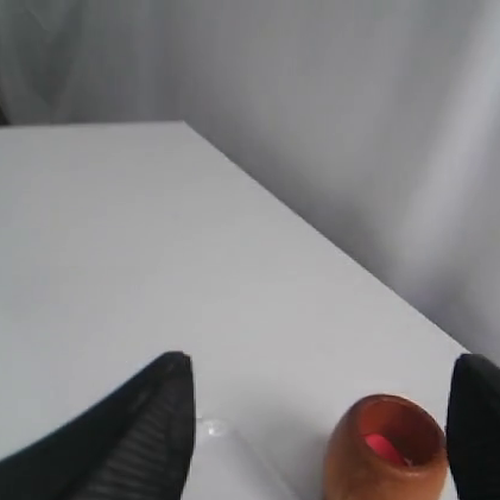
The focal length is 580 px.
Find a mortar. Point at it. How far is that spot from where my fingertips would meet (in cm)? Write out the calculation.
Where the fingertips would meet: at (322, 425), depth ≈ 12.0 cm
Mortar: at (386, 476), depth ≈ 45.5 cm
Forward = object depth - fingertip depth = 45.5 - 12.0 = 33.5 cm
Right of the fingertips ≈ 5.4 cm
Down from the fingertips ≈ 13.3 cm
Total distance = √(forward² + right² + down²) = √(33.5² + 5.4² + 13.3²) = 36.4 cm
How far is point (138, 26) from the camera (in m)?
1.410
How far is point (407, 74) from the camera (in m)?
0.886
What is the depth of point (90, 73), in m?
1.664
